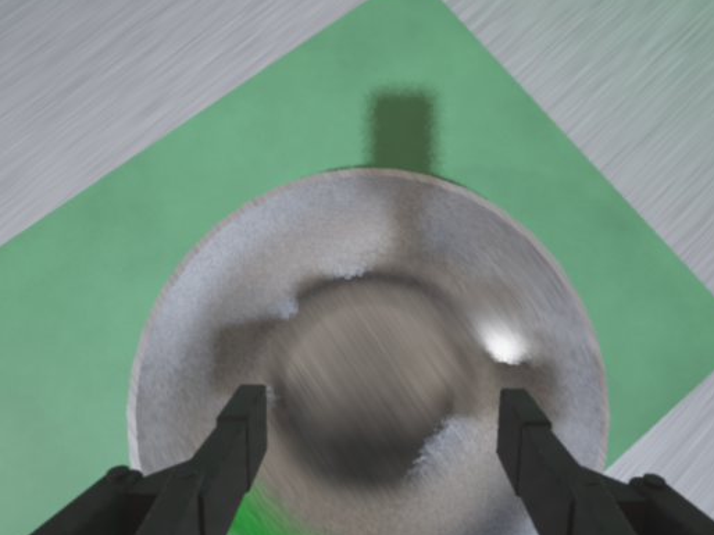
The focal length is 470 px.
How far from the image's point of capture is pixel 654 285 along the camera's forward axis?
216 mm

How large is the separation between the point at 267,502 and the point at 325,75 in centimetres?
19.9

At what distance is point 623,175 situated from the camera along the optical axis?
0.230 metres

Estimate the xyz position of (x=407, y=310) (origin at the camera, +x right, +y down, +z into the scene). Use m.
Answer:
(0.023, 0.019, 0.213)

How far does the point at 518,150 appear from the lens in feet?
0.760

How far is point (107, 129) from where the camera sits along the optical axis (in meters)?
0.240

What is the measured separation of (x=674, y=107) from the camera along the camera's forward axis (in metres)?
0.237

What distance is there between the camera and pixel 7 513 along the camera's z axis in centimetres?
20.3

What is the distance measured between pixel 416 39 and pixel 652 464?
23.2cm

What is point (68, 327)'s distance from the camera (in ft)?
0.717

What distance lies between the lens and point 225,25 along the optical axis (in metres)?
0.251

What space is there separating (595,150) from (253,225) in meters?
0.171

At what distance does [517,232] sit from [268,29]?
168mm

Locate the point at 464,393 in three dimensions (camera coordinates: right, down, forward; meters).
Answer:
(0.047, 0.055, 0.204)
